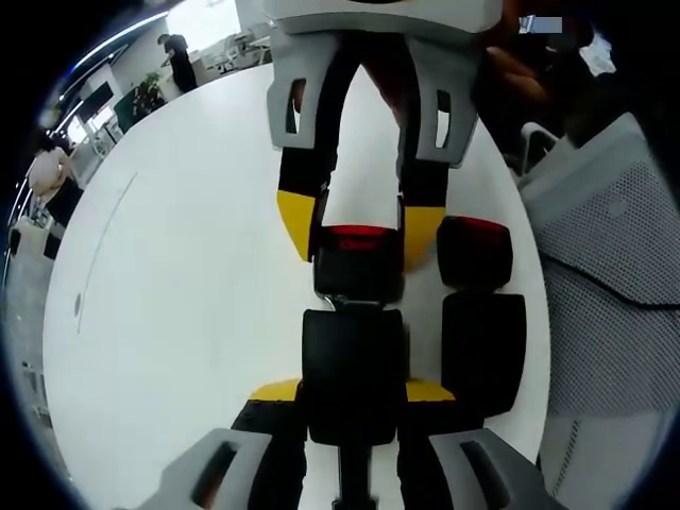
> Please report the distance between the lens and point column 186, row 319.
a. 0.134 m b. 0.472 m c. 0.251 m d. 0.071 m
a. 0.134 m
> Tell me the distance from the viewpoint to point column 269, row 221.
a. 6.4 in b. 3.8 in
a. 6.4 in
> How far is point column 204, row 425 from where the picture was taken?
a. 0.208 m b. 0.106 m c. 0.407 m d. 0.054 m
b. 0.106 m
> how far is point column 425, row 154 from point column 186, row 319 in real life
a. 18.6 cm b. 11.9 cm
a. 18.6 cm
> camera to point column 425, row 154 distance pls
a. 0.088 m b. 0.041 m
a. 0.088 m
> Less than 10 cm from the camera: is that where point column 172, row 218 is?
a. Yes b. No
b. No
